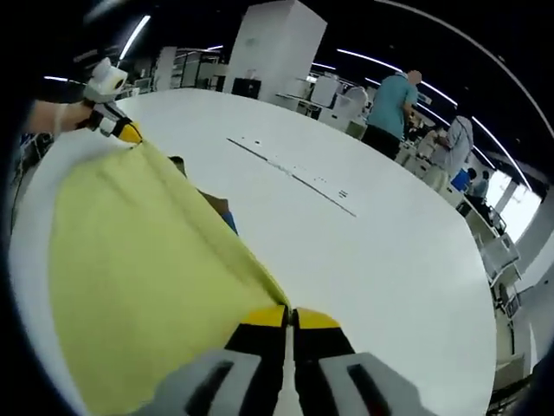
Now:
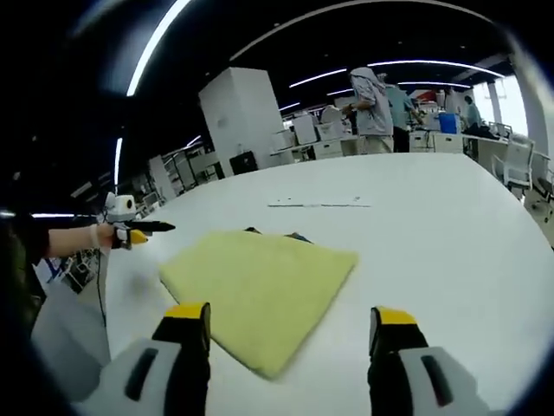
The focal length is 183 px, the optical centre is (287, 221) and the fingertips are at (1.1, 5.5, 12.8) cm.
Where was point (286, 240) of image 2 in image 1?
[203, 207]
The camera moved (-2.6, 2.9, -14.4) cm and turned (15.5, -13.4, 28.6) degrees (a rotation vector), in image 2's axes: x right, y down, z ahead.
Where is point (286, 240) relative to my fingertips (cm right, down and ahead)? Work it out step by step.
Match in image 1: (203, 207)
Lens distortion: small
Without the rotation = (203, 207) rotated by (-15.5, 13.4, -28.6) degrees = (262, 285)
Shift in y = 285 - 240 = 45 px
Pixels from centre = 285 - 221 = 64 px
Depth = (focal length · move down - pixels from centre · move ahead) / shift = (183 · 2.9 - 64 · (-14.4)) / 45 = (530.7 - (-921.6)) / 45 = 1452.3 / 45 = 32.3 cm
Right of the camera = (x - centre x) · depth / focal length = (286 - 287) · 32.3 / 183 = -0.2 cm
Down from the camera = (y - centre y) · depth / focal length = (240 - 221) · 32.3 / 183 = 3.4 cm
Offset = (right, down, depth) - fingertips = (-0.2, 3.4, 32.3) - (1.1, 5.5, 12.8) = (-1.3, -2.1, 19.5) cm
Between the fingers? no
